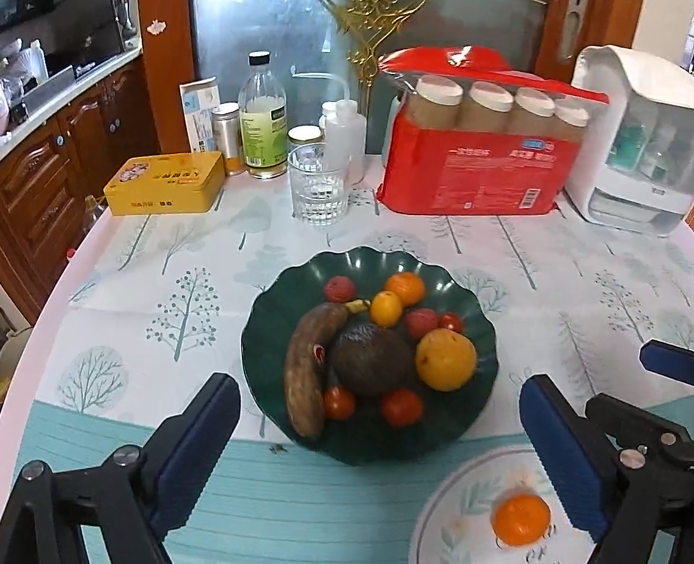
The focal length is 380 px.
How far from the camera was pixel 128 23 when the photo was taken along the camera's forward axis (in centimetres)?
145.4

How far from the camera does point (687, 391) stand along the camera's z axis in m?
0.312

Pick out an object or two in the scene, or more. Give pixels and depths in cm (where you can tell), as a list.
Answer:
- dark green scalloped plate (268, 303): 37.9 cm
- drinking glass (318, 187)
- dark avocado (372, 359): 29.5 cm
- bottle (263, 126): 51.4 cm
- brown banana (308, 373): 30.5 cm
- white appliance (647, 150): 43.0 cm

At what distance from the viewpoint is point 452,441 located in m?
0.278

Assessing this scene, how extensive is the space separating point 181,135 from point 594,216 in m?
0.742

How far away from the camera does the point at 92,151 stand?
1.339 meters

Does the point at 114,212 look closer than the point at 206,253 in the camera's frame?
No

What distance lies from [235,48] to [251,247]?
365 millimetres

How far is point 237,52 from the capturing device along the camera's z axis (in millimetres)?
537

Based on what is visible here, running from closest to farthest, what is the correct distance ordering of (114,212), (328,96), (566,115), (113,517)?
(113,517), (566,115), (114,212), (328,96)

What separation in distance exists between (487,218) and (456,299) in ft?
0.652

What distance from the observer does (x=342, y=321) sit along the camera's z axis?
1.204 feet

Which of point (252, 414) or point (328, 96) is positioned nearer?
point (252, 414)

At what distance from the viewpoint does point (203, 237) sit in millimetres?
480

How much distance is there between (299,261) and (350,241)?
0.074 m

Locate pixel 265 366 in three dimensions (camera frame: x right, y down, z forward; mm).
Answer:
(-75, 77, 333)

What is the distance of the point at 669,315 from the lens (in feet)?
1.301

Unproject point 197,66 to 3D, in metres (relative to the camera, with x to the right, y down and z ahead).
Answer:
(-0.267, -0.371, 0.541)
